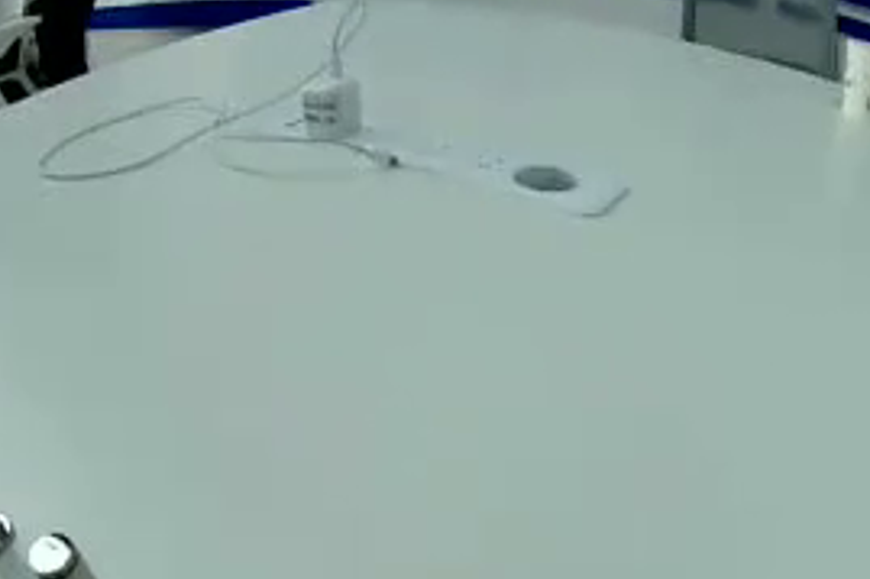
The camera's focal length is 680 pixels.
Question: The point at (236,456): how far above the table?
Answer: Approx. 0.0 centimeters.

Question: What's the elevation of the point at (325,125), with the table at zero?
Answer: Approx. 1.5 centimeters.

